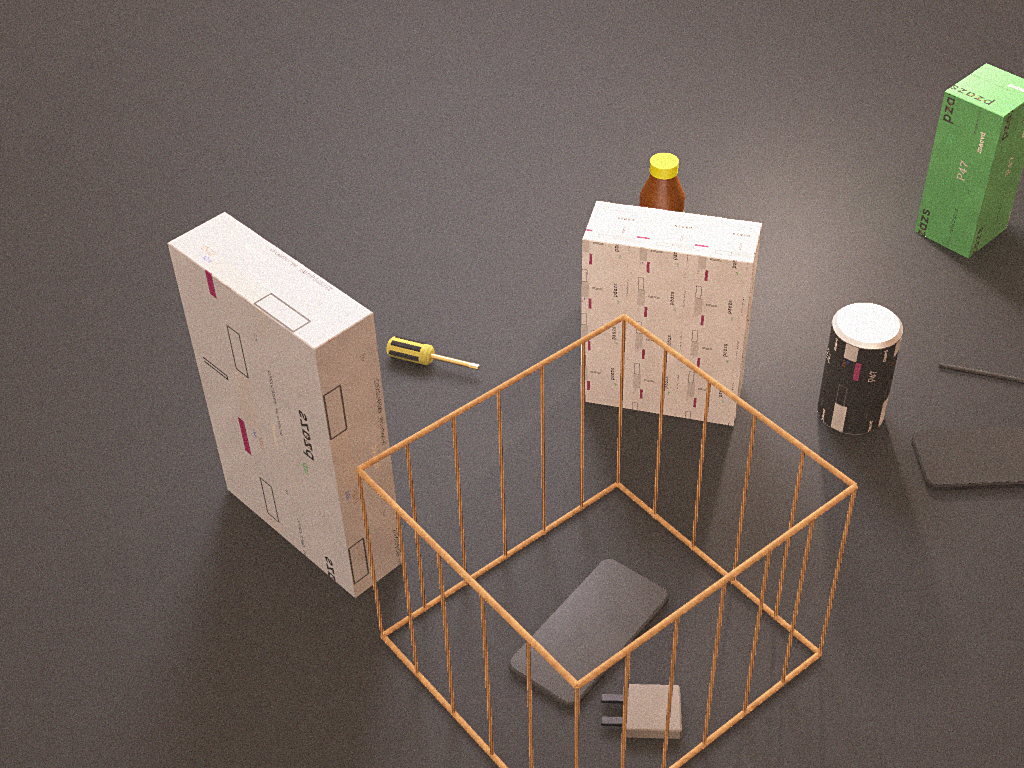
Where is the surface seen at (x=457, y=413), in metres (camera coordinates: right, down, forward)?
(-0.043, 0.024, 1.119)

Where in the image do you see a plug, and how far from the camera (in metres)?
[647,711], 1.151 metres

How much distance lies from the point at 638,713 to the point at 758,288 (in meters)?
0.581

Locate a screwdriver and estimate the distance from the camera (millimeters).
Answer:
[419,353], 1466 millimeters

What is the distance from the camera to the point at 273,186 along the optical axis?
172.2 centimetres

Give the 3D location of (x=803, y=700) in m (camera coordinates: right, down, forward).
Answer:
(0.243, 0.264, 1.170)

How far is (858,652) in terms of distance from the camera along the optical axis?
3.948ft

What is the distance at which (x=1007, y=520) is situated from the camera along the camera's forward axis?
1306 mm

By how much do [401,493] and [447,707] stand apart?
0.251 meters

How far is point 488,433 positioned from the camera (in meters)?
1.405

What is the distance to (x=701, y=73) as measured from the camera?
1887 millimetres

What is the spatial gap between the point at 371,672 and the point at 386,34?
42.48 inches

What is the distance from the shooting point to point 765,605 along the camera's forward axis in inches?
48.63

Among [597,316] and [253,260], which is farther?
[597,316]

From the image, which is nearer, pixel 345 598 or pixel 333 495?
pixel 333 495

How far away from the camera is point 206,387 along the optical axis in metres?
1.257

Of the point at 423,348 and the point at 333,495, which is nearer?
the point at 333,495

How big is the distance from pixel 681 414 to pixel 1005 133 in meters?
0.464

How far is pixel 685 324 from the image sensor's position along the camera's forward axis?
1.329m
